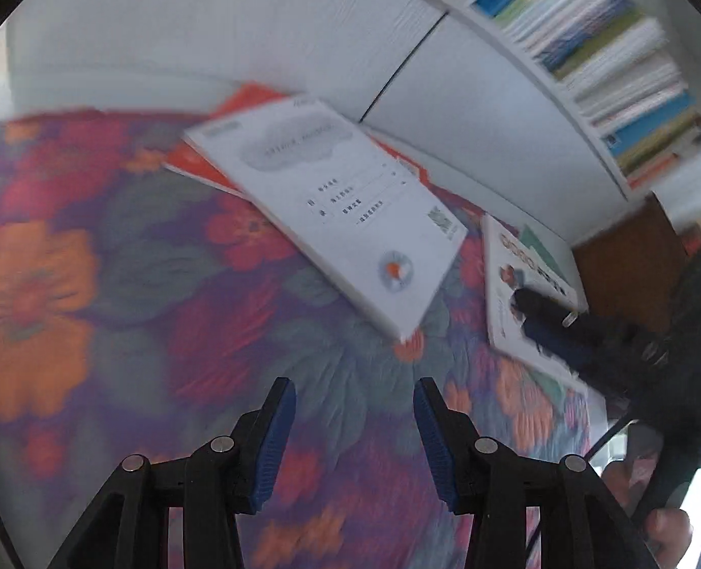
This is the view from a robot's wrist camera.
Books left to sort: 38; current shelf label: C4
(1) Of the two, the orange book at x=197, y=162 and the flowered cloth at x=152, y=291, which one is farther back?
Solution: orange book
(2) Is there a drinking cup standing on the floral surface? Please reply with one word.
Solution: No
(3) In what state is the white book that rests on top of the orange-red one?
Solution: Shut and lying flat
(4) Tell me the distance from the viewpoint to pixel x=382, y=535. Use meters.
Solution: 0.145
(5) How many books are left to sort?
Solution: There are 38 books left to sort.
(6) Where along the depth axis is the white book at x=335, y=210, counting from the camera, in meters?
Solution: 0.225
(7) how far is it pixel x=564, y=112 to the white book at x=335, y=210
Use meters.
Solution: 0.337
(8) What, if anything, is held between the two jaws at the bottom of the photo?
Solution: Nothing is held between the two jaws.
